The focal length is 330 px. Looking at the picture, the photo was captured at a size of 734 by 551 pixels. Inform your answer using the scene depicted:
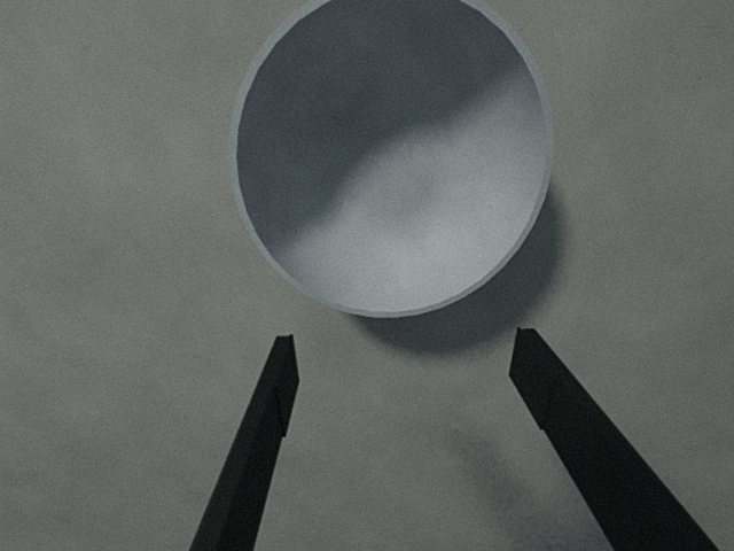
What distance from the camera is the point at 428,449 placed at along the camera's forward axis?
248 mm

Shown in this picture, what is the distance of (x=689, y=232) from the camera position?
18.8cm

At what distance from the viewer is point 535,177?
140 mm

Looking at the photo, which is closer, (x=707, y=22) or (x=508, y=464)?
(x=707, y=22)

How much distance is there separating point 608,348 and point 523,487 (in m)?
0.135

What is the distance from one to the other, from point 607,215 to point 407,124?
4.75 inches

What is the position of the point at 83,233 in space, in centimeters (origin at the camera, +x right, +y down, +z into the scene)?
(-15.1, -2.2, 17.9)

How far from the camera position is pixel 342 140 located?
0.161 meters

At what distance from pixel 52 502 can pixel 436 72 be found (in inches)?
15.59

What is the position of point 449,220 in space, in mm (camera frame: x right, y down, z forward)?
(42, -28, 173)

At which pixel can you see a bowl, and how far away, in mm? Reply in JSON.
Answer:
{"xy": [391, 150], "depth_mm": 163}

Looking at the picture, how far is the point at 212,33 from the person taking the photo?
146 mm

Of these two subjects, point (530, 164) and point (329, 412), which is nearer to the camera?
point (530, 164)

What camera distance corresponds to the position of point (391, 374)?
0.220m

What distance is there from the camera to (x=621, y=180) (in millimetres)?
176

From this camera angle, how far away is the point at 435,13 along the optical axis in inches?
4.79

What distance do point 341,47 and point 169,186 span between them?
108 millimetres

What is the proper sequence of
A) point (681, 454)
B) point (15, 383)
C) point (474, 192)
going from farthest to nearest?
point (681, 454) → point (15, 383) → point (474, 192)
